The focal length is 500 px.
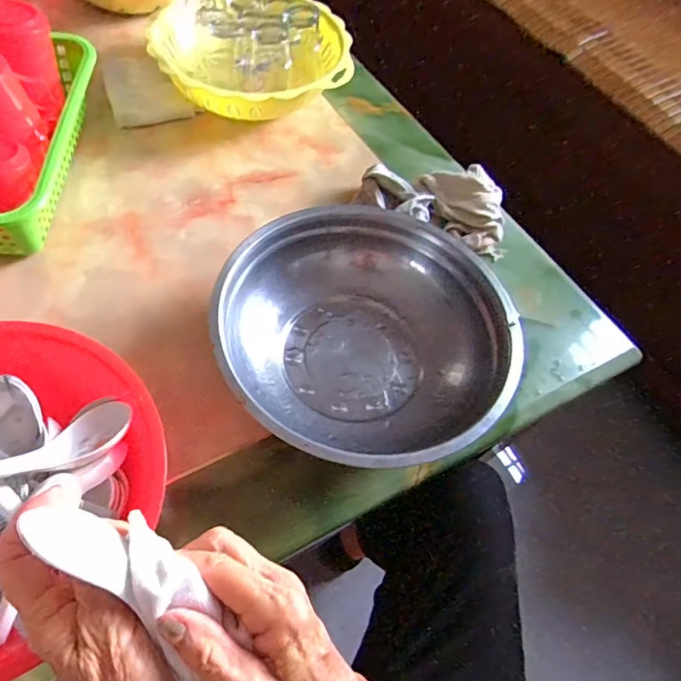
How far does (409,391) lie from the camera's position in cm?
47.7

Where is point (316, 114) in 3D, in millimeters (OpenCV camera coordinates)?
(-36, -290, 684)

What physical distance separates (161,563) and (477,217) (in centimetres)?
49.5

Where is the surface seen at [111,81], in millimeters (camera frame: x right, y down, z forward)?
(-293, -326, 637)

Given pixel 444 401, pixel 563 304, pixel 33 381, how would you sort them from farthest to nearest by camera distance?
pixel 563 304 → pixel 444 401 → pixel 33 381

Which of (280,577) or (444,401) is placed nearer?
(280,577)

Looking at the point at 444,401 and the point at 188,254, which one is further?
the point at 188,254

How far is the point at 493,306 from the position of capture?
477 mm

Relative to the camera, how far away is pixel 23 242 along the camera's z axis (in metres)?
0.467

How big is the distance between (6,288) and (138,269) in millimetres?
130

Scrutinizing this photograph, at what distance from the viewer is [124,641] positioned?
0.206 metres

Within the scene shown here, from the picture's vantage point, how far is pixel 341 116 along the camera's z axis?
69.8 centimetres

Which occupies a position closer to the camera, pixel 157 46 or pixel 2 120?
pixel 2 120

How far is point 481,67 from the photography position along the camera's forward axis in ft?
3.471

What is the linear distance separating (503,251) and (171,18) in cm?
50.6

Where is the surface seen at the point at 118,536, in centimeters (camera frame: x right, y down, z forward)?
(-11.0, 9.8, 23.0)

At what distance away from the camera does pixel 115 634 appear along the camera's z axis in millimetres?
206

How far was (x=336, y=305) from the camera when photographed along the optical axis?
51.4 centimetres

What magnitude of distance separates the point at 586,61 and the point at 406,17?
1.454 ft

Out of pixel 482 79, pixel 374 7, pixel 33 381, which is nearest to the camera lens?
pixel 33 381

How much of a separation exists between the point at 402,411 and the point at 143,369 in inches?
9.57

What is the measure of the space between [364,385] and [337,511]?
0.388 feet

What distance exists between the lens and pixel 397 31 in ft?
4.000
